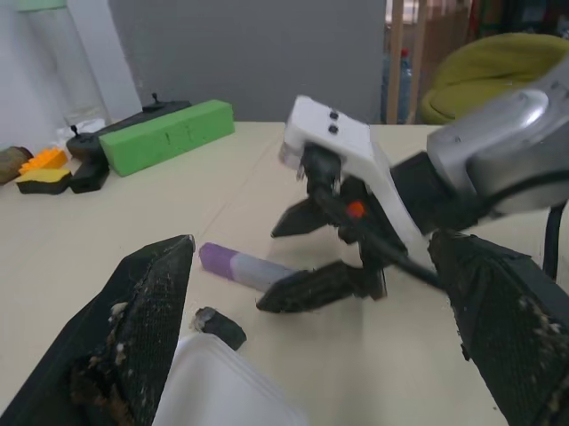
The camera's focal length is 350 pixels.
The range from the camera to the spot at [358, 202] is 20.6 cm.
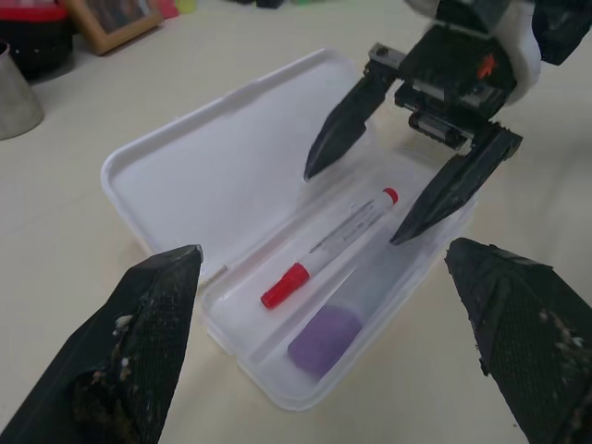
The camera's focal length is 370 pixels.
The range from the camera to the spot at [504, 296] is 7.6 cm.
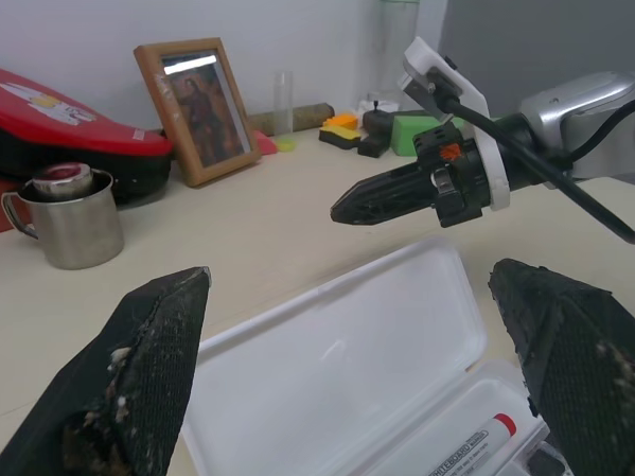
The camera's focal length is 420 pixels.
The range from the camera to the spot at [20, 410] is 25.3 cm.
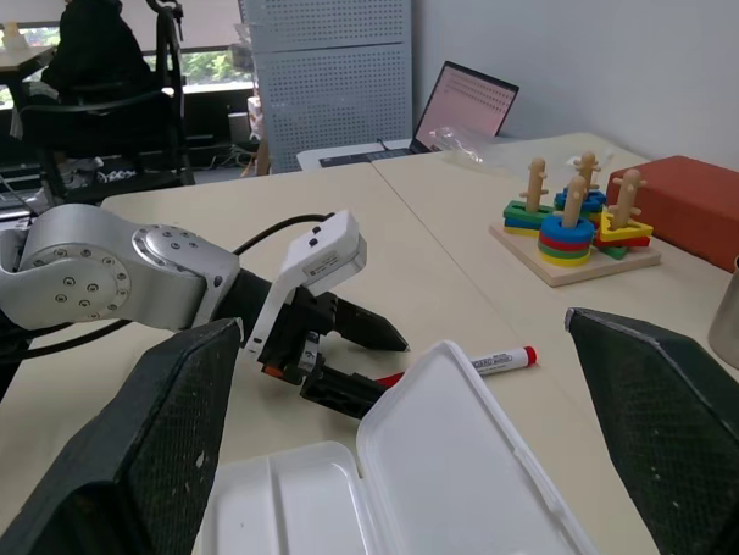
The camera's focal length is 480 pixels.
The range from the camera to the spot at [695, 234] is 48.7 cm.
